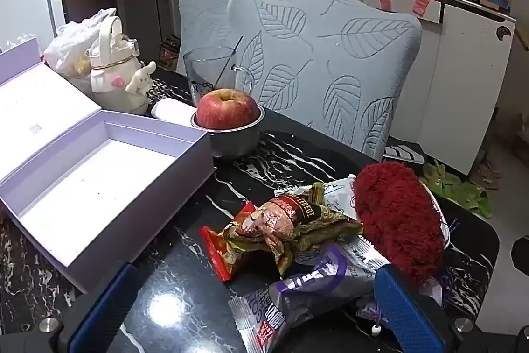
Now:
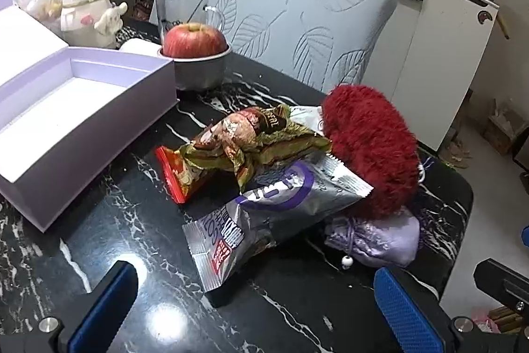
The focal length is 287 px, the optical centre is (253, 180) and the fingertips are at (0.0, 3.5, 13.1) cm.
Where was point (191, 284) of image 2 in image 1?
out of view
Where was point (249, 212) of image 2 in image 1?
[289, 297]
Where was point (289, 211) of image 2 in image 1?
[325, 296]
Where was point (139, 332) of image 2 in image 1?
out of view
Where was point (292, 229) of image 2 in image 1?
[327, 307]
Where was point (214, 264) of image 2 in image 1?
[259, 340]
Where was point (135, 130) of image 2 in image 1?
[176, 204]
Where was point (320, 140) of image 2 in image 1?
[353, 224]
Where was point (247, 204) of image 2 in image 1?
[288, 292]
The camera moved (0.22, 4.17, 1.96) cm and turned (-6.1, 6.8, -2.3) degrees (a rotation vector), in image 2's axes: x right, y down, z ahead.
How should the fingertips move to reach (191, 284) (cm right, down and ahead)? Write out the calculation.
Match in image 1: out of view, so can't triangulate
Depth by eye ≈ 18.3 cm
Right of the camera ≈ -4.2 cm
Down from the camera ≈ 7.1 cm
From the fingertips = (right, down, depth) - fingertips = (-4.2, 7.1, 18.3) - (0.0, 3.5, 13.1) = (-4.2, 3.6, 5.2) cm
Is that point where the fingertips would close? no
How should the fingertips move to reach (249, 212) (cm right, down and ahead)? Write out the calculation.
Match in image 1: (289, 297)
Lens distortion: too large to triangulate
Depth by eye ≈ 17.3 cm
Right of the camera = (x - centre x) · depth / focal length = (249 - 253) · 17.3 / 287 = -0.2 cm
Down from the camera = (y - centre y) · depth / focal length = (212 - 180) · 17.3 / 287 = 1.9 cm
From the fingertips = (right, down, depth) - fingertips = (-0.2, 1.9, 17.3) - (0.0, 3.5, 13.1) = (-0.2, -1.6, 4.2) cm
Is that point where the fingertips would close? no
